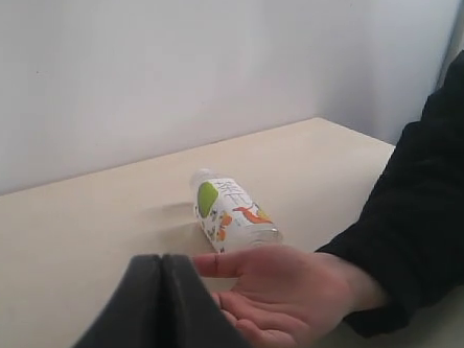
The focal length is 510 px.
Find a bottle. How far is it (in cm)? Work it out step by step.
Location: (230, 211)
Edges: (206, 236), (251, 197)
Span in pixels = √((251 - 206)² + (236 - 197)²) = 60 px
Real span ≈ 7.0 cm
Distance = focal length × real span / span in pixels = 510 × 7.0 / 60 = 59.5 cm
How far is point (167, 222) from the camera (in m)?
0.66
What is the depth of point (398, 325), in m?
0.43
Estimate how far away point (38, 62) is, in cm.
66.1
